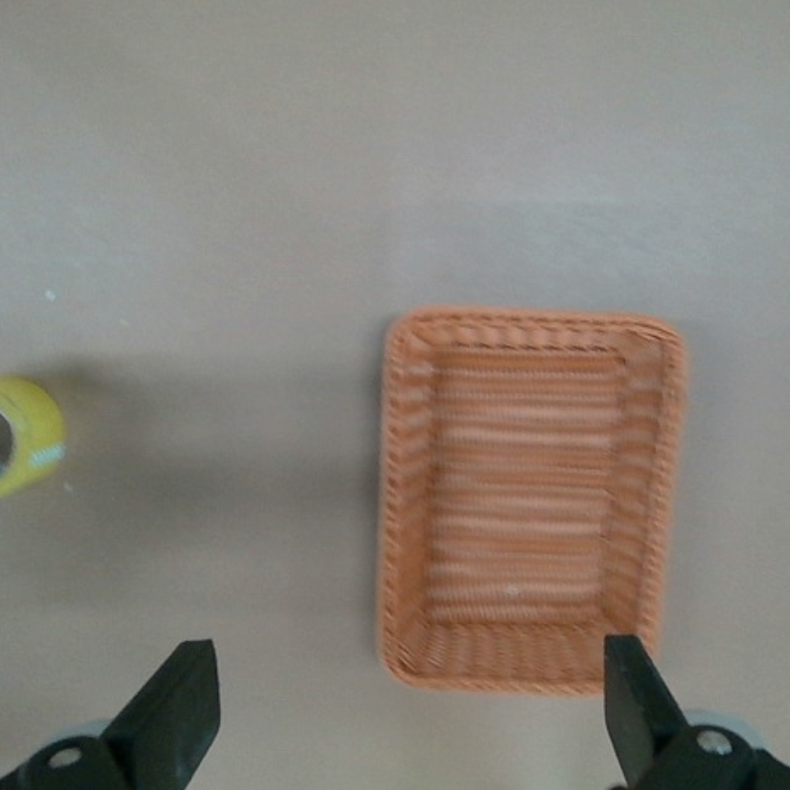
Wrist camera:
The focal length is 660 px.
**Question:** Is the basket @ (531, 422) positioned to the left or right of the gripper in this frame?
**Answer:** right

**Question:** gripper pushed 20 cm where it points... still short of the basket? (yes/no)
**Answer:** Yes.

